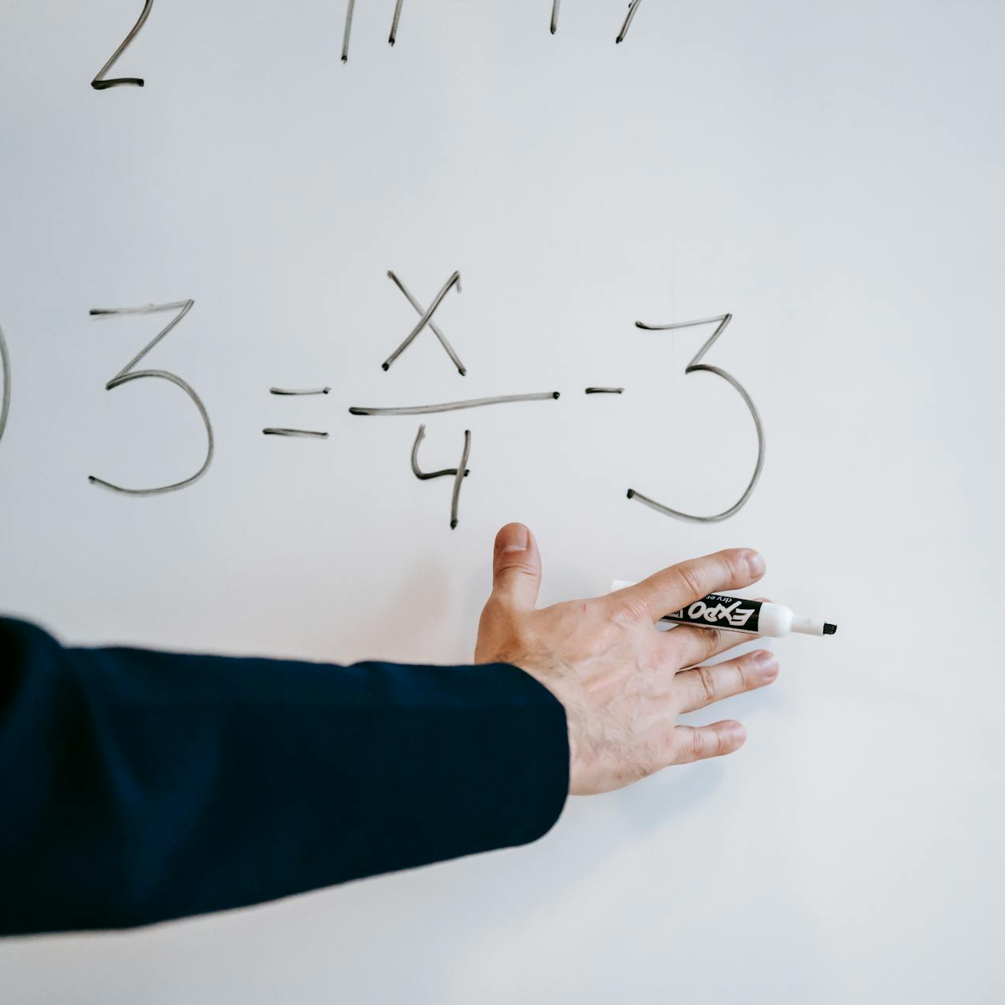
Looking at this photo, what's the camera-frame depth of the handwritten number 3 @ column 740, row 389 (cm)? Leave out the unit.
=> 52.7
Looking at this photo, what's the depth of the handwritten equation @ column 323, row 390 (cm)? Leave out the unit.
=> 54.4
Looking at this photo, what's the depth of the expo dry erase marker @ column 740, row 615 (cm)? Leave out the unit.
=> 49.7
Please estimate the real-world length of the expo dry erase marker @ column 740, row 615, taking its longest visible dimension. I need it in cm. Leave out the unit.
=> 11.5
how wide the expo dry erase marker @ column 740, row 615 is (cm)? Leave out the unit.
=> 1.7
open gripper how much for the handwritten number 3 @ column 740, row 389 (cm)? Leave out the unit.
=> 8.2
